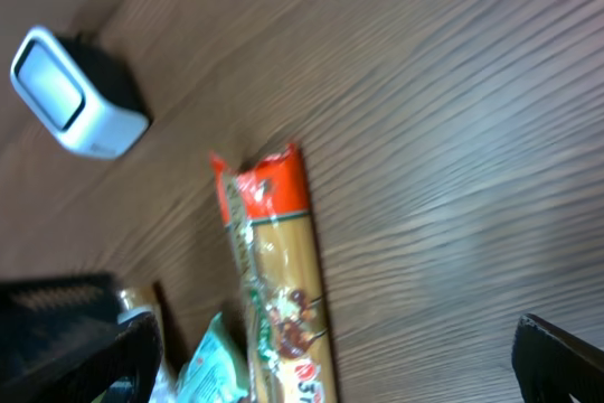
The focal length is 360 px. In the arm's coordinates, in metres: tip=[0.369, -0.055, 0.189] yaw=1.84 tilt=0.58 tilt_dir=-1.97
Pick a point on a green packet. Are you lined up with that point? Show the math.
Green packet: at (213, 378)
Spot straight below the gripper: (457, 227)
Offset right in the picture ~ -0.229 m
Offset up in the picture ~ -0.172 m
Picture right, in the arm's axes = (cos(yaw), sin(yaw)) = (cos(1.84), sin(1.84)) = (-0.266, 0.964)
Picture up, in the arm's axes = (-sin(yaw), cos(yaw)) = (-0.964, -0.266)
Move = offset right * picture right + offset up * picture up = -0.229 * (-0.266, 0.964) + (-0.172) * (-0.964, -0.266) = (0.227, -0.175) m
New position = tip + move = (0.369, -0.055) + (0.227, -0.175) = (0.596, -0.230) m
Length of the move = sqrt(0.227**2 + (-0.175)**2) = 0.287 m
Lined up (within 0.02 m)? 0.287 >= 0.02, so no
